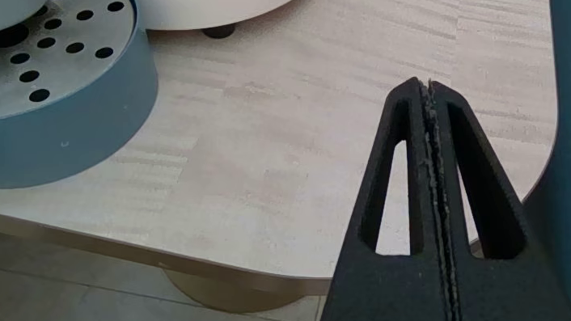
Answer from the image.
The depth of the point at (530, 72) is 32.0 cm.
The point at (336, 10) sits 35.3 cm from the camera.
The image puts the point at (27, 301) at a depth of 105.3 cm.
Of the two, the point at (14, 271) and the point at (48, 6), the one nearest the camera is the point at (48, 6).
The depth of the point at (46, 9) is 28.1 cm.
